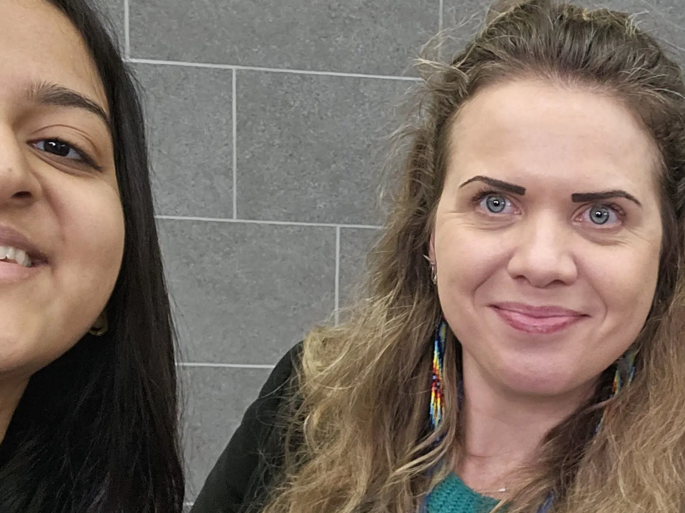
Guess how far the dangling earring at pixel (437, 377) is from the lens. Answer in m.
Estimated at 0.803 m.
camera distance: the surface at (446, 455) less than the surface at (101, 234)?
No
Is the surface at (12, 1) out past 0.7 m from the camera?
No
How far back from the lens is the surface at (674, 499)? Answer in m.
Approximately 0.715 m.
